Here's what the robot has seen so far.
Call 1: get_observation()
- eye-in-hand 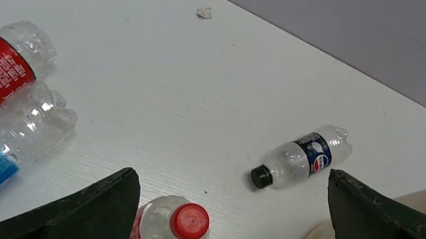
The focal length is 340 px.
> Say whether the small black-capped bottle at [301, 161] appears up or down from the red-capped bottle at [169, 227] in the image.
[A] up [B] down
A
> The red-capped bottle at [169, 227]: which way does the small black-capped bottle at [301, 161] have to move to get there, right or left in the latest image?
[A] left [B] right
A
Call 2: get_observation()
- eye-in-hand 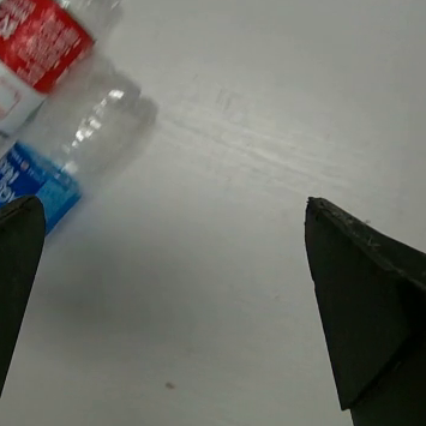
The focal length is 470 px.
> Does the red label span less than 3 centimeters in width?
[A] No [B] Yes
A
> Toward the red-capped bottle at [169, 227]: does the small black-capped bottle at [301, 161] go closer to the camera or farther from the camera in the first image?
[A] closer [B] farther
A
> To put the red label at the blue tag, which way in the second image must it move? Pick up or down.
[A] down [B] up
A
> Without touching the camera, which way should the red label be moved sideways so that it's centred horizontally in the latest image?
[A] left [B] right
B
